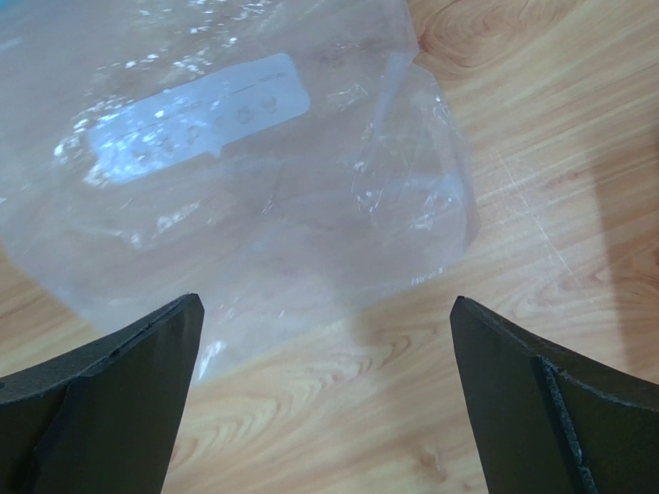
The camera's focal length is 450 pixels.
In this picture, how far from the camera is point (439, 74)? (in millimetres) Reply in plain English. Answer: Point (439, 74) has a depth from the camera of 259 mm.
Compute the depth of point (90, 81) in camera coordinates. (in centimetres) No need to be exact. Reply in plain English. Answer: In this image, the depth of point (90, 81) is roughly 26 cm.
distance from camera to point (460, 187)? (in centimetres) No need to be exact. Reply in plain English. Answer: From the lens, point (460, 187) is about 27 cm away.
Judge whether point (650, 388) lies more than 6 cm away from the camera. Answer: Yes
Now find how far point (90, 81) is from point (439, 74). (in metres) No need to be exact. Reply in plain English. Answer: Taking depth into account, point (439, 74) and point (90, 81) are 0.21 m apart.
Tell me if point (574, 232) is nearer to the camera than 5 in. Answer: No
